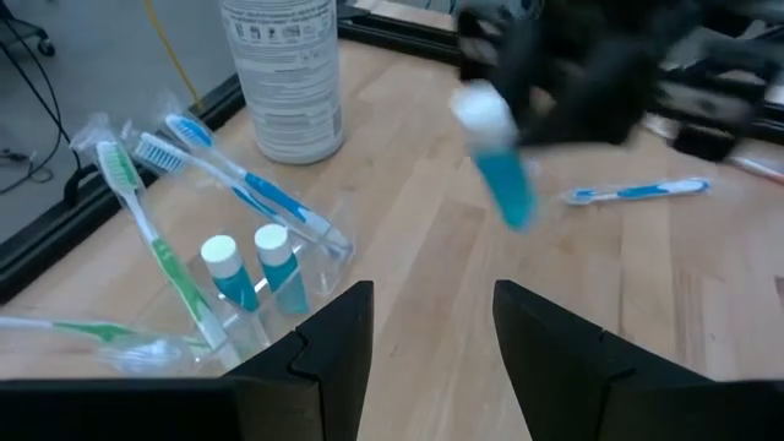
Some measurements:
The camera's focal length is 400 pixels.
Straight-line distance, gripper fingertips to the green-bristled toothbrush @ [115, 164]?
214 millimetres
